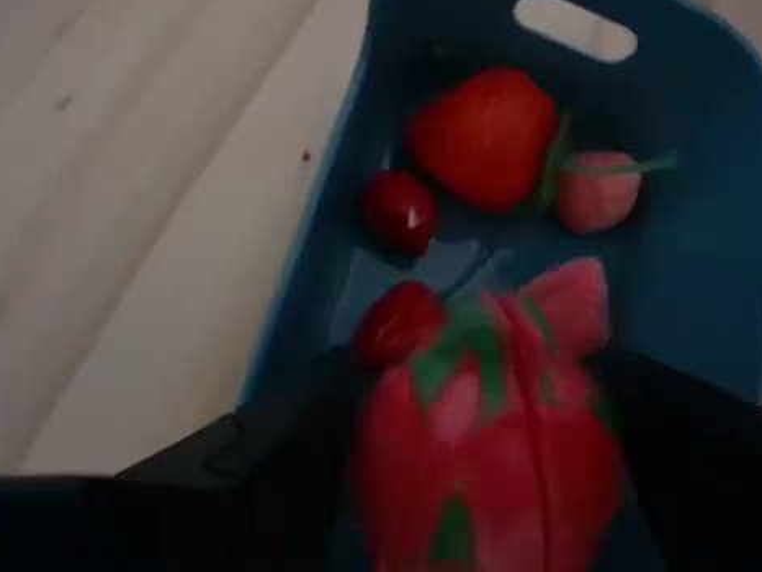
Operator: Imagine walking toward the camera from a point far beyond both objects along its line of sight. Which would you reach first, the red-pink fruit near x=479, y=417 or the strawberry near x=481, y=138?
Robot: the strawberry
Operator: Were the two exactly the same model, which would appear bigger in this gripper's view, the strawberry near x=481, y=138 or the red-pink fruit near x=479, y=417?
Robot: the red-pink fruit
Operator: In a y-up frame laid over the photo, is the y component of the offset vector from the red-pink fruit near x=479, y=417 toward the strawberry near x=481, y=138 positive or negative?
Robot: positive
